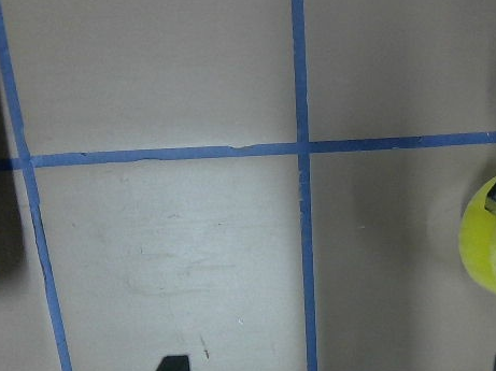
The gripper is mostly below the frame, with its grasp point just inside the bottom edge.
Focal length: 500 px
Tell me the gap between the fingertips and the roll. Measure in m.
0.258 metres
